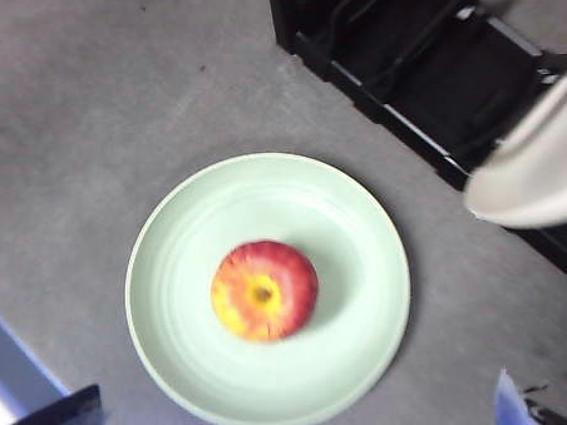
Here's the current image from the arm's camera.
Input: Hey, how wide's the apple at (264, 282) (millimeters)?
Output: 66 mm
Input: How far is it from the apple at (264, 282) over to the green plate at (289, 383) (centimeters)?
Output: 8.8 cm
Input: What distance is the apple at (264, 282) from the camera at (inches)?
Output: 13.8 in
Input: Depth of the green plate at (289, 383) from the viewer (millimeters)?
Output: 401 mm
